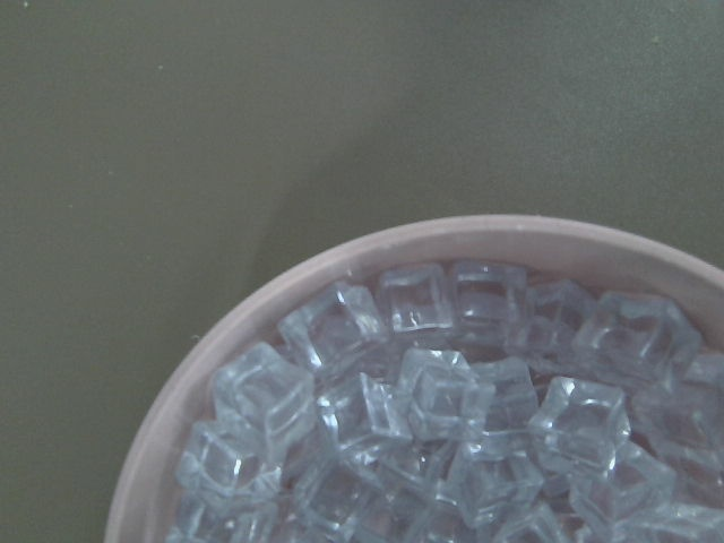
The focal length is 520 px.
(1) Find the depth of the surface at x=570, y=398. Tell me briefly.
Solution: 16 cm from the camera.
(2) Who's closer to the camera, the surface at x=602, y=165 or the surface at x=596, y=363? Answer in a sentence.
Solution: The surface at x=596, y=363 is nearer.
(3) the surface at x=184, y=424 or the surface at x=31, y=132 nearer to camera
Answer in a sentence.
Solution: The surface at x=184, y=424 is closest.
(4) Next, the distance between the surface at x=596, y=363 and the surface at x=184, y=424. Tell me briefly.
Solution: About 12 cm.
